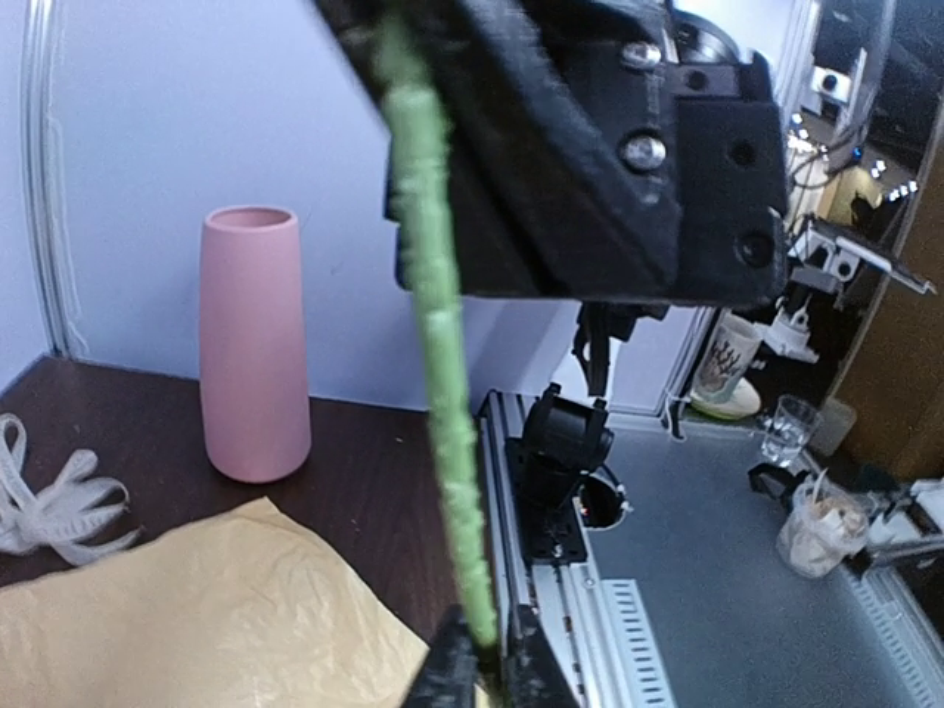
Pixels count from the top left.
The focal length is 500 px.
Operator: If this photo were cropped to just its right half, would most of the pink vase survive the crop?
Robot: No.
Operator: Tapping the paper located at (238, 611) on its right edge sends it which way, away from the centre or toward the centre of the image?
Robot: Away from the centre.
